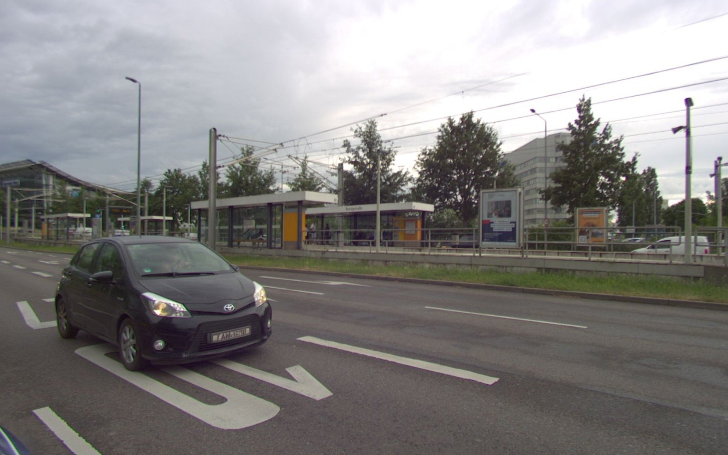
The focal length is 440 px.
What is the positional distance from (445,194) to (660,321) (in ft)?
111

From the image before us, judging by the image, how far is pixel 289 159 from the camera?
32.6 metres

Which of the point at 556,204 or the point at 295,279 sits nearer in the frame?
the point at 295,279

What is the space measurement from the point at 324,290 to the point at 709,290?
29.1 ft

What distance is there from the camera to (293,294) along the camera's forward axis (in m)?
11.2

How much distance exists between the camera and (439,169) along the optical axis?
40032 millimetres

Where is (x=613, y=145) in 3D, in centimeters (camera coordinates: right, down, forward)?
(1867, -599, 3291)

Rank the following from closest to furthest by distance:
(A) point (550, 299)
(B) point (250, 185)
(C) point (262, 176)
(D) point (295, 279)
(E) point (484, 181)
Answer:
(A) point (550, 299)
(D) point (295, 279)
(E) point (484, 181)
(B) point (250, 185)
(C) point (262, 176)

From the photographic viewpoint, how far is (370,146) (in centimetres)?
4914

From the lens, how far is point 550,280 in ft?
38.1

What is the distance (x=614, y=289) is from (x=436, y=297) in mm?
4078

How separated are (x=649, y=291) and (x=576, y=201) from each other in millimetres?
27483

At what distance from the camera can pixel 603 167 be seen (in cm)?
3594

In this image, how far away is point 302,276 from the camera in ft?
52.0

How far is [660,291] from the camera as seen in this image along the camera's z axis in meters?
9.57

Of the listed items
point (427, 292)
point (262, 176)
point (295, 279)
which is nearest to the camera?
point (427, 292)

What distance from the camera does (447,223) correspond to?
50.9 m

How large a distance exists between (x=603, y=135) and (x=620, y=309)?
2997 centimetres

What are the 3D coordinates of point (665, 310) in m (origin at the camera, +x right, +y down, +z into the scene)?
(5.71, 1.54, 8.32)

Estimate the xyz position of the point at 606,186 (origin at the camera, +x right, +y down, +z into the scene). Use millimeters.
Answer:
(18195, -2976, 33017)

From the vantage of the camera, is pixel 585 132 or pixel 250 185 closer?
pixel 585 132

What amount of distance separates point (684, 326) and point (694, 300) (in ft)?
7.64

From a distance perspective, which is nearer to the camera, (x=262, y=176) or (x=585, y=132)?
(x=585, y=132)
